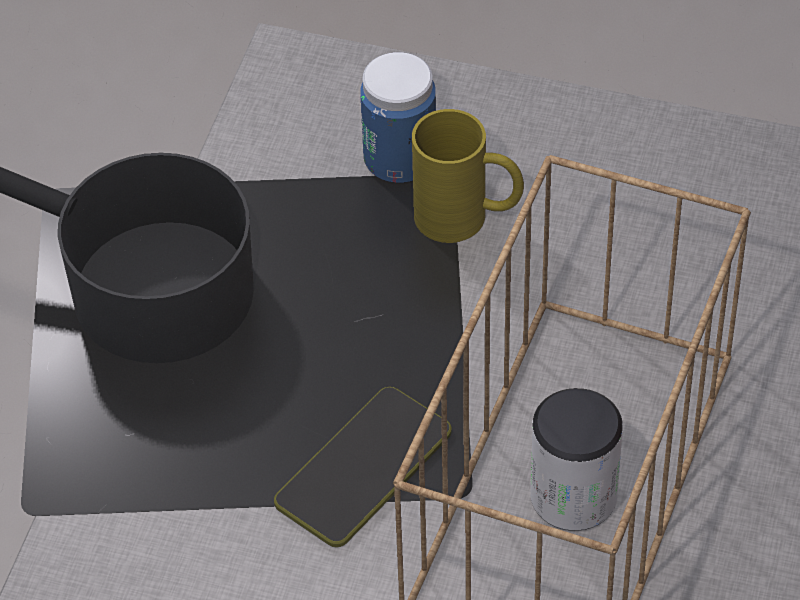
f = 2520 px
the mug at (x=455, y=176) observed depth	2.26 m
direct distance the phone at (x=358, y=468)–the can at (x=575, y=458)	0.21 m
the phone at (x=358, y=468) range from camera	2.17 m
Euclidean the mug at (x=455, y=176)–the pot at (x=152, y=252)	0.29 m
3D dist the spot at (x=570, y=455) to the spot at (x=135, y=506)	0.38 m
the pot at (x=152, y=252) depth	2.33 m
